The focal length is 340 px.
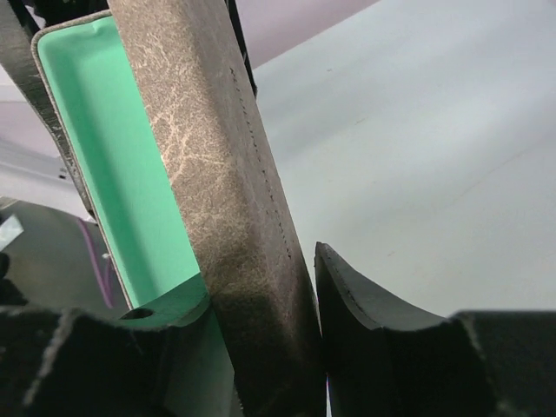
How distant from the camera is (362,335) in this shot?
0.201 ft

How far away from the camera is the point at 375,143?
22.11 inches

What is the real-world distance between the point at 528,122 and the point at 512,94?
0.059 meters

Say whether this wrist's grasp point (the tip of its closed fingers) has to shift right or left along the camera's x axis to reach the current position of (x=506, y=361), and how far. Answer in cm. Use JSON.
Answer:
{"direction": "right", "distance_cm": 2.2}

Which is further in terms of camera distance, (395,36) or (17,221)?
(17,221)

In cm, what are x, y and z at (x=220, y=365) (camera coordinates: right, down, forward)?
(-1.6, 4.1, 9.0)

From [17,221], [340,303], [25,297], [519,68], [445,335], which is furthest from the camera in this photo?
[17,221]

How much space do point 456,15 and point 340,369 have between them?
74.4 centimetres

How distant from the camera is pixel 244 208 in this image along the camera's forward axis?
0.085 m

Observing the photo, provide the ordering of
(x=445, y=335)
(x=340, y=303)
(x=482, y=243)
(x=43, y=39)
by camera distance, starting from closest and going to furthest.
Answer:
(x=445, y=335) < (x=340, y=303) < (x=43, y=39) < (x=482, y=243)

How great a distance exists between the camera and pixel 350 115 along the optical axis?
0.598m

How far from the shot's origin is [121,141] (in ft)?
0.526

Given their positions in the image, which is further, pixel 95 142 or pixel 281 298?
pixel 95 142

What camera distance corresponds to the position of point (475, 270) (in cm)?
44.5

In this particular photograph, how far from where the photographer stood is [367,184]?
536 millimetres

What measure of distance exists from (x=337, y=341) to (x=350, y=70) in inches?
25.05

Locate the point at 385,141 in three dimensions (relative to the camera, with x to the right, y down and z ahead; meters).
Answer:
(0.170, -0.115, 0.559)

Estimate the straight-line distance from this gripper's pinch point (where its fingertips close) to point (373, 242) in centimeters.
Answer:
37.4

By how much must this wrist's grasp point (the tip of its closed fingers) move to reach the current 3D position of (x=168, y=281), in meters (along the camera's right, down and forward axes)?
(-0.054, 0.018, 0.016)

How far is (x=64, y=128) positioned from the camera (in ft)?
0.503

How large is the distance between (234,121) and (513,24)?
70.6cm

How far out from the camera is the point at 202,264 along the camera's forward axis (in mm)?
85

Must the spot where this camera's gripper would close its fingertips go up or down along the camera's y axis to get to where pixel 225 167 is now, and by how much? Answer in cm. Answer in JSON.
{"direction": "up", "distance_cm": 2.8}

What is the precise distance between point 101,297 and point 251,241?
599 millimetres

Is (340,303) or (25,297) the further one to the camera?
(25,297)

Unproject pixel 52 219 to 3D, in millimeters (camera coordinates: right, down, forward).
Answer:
(-471, 18, 690)

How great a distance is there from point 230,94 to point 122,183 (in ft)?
0.292
